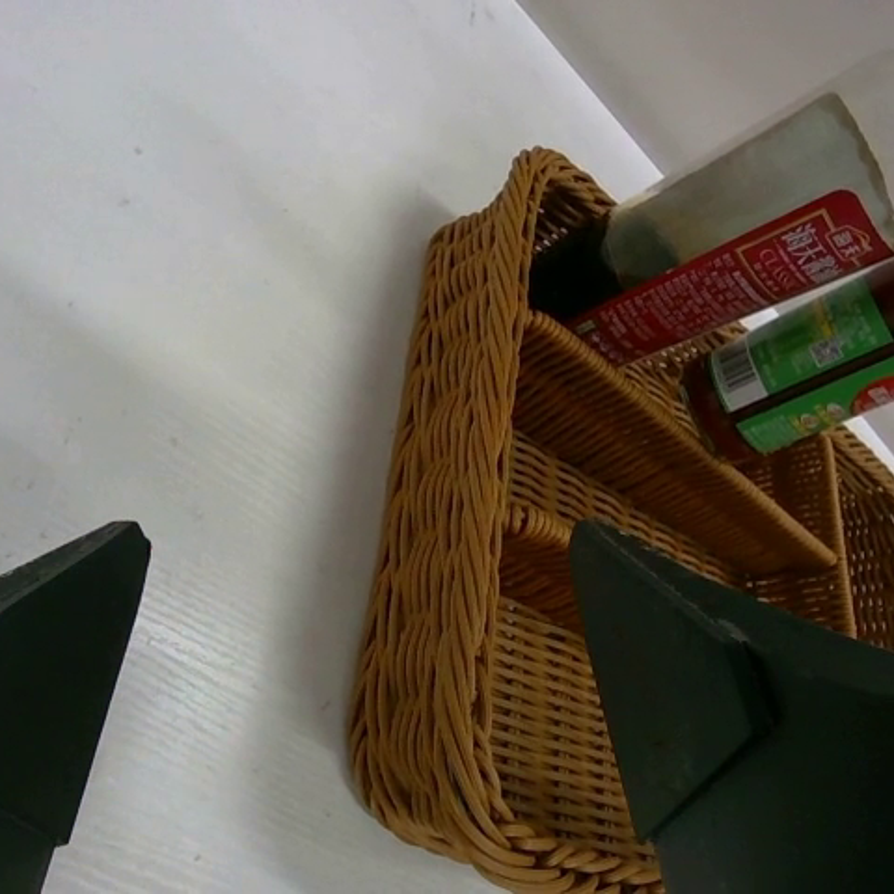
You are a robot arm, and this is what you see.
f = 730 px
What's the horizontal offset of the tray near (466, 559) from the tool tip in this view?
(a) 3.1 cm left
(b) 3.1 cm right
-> (b) 3.1 cm right
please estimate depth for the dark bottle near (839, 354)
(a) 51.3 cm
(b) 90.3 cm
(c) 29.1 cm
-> (c) 29.1 cm
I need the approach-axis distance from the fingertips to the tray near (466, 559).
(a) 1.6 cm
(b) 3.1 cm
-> (b) 3.1 cm
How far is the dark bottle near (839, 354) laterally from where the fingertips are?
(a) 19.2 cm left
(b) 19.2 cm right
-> (b) 19.2 cm right
